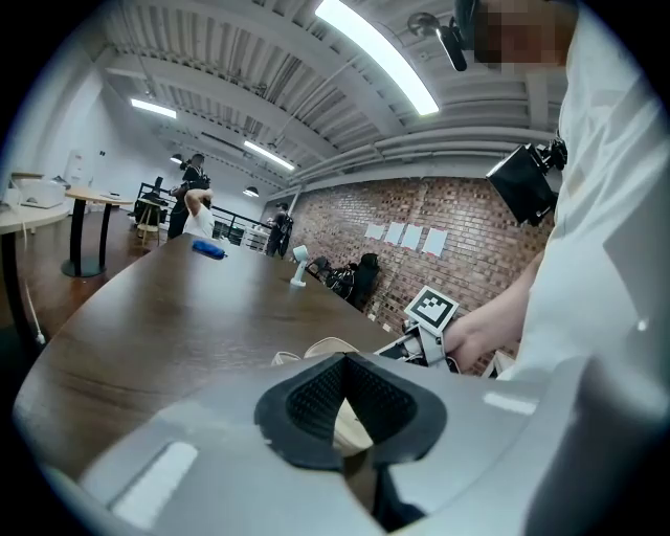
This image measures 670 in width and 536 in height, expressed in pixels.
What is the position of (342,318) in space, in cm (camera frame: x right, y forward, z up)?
(1.6, 55.1, -16.6)

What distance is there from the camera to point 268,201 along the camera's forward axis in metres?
5.283

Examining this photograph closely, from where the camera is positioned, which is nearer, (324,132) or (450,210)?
(450,210)

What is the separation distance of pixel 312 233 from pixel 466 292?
3.058m

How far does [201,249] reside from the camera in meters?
0.566

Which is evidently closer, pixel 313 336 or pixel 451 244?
pixel 313 336

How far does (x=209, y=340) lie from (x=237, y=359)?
58 mm

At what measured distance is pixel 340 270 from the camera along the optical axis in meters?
1.862

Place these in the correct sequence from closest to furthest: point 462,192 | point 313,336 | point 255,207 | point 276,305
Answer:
point 313,336 < point 276,305 < point 462,192 < point 255,207

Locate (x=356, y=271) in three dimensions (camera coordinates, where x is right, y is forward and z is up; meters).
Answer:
(0.224, 1.951, 0.006)

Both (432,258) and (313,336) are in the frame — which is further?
(432,258)

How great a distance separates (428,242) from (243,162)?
5902 millimetres

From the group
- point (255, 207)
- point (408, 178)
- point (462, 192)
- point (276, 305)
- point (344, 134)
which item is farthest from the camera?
point (255, 207)

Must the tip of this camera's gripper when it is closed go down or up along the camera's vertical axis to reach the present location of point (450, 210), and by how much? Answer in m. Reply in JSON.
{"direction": "up", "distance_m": 0.739}

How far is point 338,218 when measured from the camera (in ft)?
9.601

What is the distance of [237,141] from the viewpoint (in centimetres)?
304.7

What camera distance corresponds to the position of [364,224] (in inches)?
94.78

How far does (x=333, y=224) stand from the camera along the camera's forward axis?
2.998 meters

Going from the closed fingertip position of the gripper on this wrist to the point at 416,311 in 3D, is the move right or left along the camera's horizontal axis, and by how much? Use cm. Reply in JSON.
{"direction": "right", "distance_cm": 11.5}

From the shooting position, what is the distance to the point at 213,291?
343mm

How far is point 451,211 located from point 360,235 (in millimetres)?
1315

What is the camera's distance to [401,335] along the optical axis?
5.304 feet

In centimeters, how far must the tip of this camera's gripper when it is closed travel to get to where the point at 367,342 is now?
37.1

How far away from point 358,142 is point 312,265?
2532 millimetres

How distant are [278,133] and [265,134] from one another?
3.593 ft

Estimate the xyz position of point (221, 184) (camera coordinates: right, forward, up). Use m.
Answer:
(-3.905, 4.188, 2.928)

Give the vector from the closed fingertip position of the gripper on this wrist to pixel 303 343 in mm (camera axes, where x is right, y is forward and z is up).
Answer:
(-84, 212, -102)
